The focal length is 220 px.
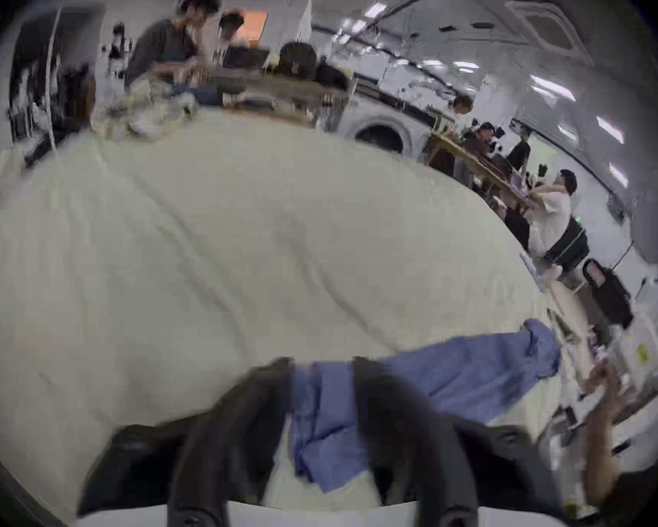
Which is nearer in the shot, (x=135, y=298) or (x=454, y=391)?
(x=135, y=298)

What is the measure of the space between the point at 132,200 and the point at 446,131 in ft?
5.392

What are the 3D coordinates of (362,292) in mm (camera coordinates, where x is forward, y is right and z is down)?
(269, 43, 37)

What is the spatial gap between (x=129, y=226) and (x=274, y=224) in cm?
20.5

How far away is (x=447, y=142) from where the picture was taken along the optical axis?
46.57 inches

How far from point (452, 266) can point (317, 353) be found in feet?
1.106

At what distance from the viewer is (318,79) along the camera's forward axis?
3.309 ft

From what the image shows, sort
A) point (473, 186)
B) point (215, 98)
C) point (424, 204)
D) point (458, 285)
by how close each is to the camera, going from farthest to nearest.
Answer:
point (473, 186)
point (215, 98)
point (424, 204)
point (458, 285)

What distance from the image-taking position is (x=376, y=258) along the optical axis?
323 millimetres

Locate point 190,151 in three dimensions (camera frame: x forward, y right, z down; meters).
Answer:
(0.360, -0.293, -0.241)

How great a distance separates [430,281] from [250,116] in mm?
820

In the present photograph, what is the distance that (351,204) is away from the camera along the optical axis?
1.327 ft

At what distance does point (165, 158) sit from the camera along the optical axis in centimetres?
31.8

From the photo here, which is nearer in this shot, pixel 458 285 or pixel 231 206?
pixel 231 206

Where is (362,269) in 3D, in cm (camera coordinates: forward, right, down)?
(29.4, 4.5, 0.9)

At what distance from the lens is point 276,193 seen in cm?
34.6

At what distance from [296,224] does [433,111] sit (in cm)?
168.5

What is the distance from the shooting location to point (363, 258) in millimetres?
311

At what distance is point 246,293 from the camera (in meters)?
0.212

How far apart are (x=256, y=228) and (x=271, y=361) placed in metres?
0.173

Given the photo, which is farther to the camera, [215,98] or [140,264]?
[215,98]

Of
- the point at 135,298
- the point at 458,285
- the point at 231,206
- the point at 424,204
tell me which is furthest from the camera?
the point at 424,204

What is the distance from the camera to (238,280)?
21.7cm
